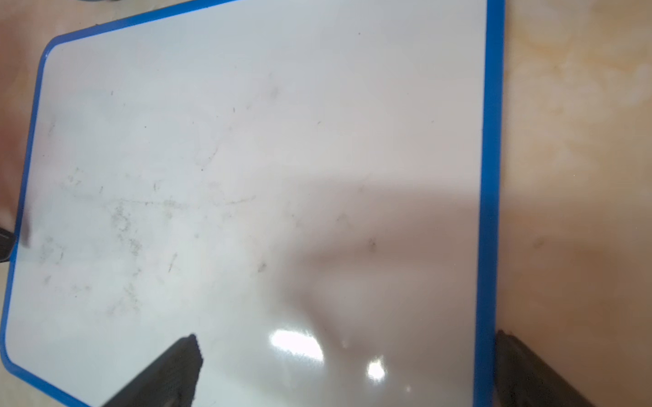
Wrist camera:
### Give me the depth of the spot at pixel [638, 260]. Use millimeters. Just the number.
86

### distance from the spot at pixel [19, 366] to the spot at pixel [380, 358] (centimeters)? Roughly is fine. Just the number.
25

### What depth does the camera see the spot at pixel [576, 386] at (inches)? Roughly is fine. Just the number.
4

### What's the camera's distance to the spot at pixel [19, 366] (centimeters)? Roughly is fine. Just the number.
22

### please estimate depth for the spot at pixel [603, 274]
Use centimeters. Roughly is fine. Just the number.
9

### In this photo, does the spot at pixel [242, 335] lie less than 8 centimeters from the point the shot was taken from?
No.

